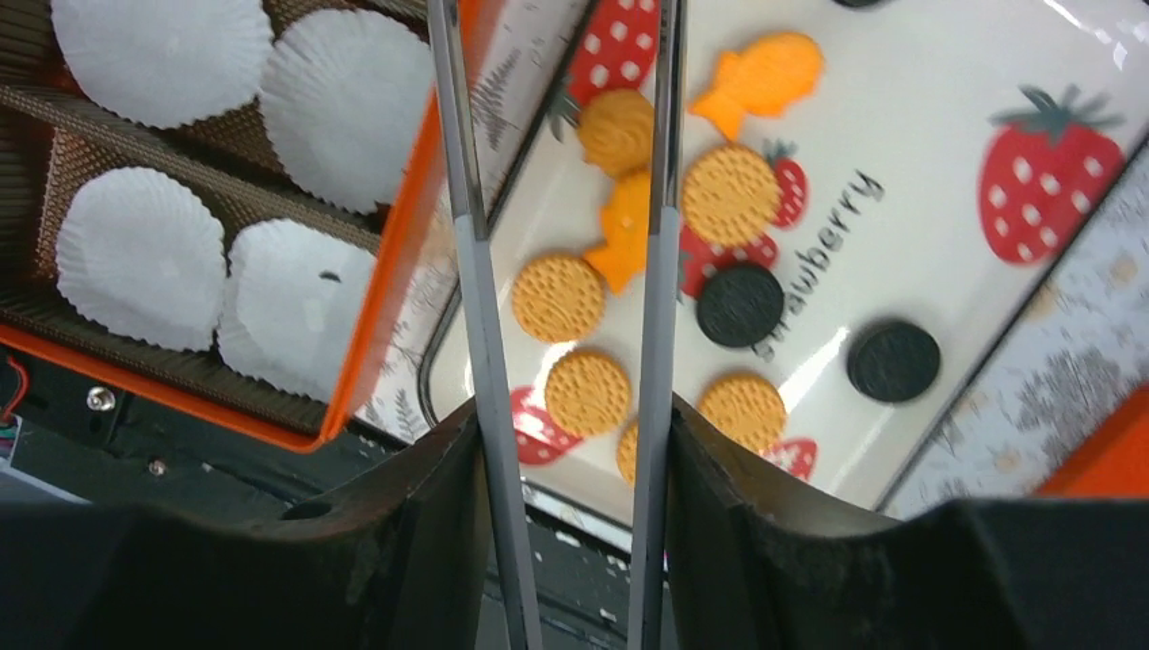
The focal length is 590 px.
Would nudging the camera leftward bring the strawberry-print tray @ (951, 149) closer to the middle of the view?
A) no
B) yes
A
Which way should the gripper drift, left or right, to steer clear of the strawberry-print tray @ (951, 149)?
A) right
B) left
B
